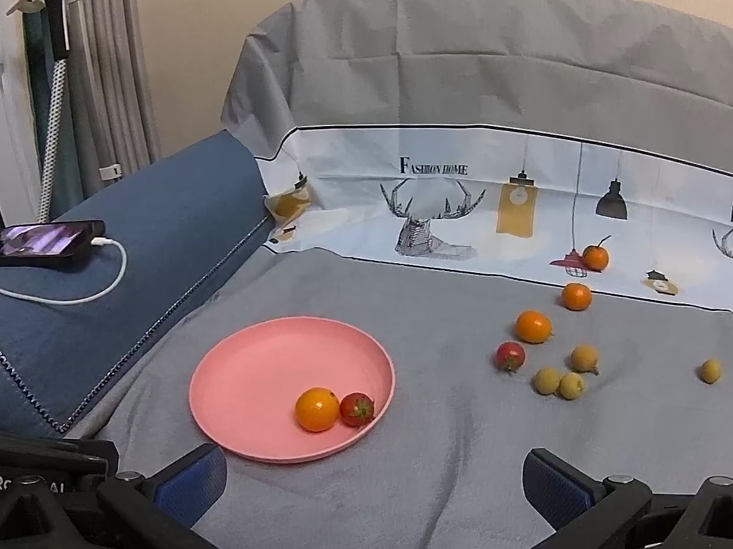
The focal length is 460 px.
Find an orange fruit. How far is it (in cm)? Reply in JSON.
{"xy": [317, 408], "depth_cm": 39.2}
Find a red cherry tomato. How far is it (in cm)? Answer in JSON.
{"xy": [357, 408], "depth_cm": 39.6}
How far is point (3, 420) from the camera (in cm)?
28.7
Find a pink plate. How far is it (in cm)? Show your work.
Location: (257, 373)
Endpoints: (188, 396), (394, 384)
Size in the image = √((394 - 188)² + (396 - 384)²) = 206 px
True size ≈ 19.7 cm
Distance from the camera = focal length · true size / size in the image = 460 · 19.7 / 206 = 44.0 cm
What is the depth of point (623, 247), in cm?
65.8
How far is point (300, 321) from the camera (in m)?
0.506
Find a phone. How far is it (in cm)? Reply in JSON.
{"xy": [43, 241], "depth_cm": 37.8}
